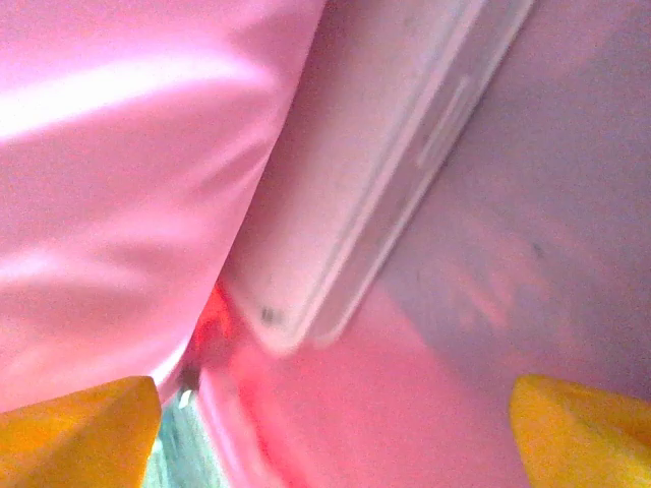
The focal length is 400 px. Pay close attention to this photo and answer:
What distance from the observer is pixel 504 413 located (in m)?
0.112

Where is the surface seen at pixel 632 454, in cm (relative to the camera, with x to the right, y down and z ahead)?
(4.5, 3.0, 5.8)

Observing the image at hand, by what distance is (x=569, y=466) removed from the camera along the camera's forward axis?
0.235 ft

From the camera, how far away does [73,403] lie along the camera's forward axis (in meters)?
0.077

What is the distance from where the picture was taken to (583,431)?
67 mm

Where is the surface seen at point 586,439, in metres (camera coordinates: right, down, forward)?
(0.044, 0.032, 0.067)

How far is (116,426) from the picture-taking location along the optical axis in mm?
77

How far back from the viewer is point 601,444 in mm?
63

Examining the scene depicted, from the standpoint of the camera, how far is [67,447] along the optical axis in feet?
0.210

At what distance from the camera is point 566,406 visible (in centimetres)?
7.3

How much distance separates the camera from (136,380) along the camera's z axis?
86mm
